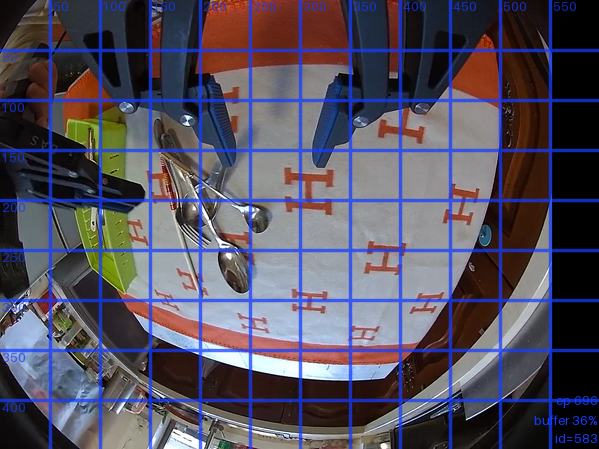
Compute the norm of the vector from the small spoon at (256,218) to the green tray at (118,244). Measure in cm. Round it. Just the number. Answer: 23
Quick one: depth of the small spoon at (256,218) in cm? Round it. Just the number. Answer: 21
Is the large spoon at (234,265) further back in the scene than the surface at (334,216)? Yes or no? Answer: Yes
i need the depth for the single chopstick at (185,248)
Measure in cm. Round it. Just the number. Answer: 26
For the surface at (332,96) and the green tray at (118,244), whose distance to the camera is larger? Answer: green tray at (118,244)
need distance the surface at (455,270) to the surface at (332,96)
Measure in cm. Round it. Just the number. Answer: 27
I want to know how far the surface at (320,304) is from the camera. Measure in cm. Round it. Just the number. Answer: 26
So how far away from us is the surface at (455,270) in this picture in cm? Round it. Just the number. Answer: 20
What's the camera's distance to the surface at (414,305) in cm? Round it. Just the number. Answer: 23
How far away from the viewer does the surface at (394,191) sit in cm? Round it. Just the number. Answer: 18
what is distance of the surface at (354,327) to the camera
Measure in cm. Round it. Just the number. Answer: 27
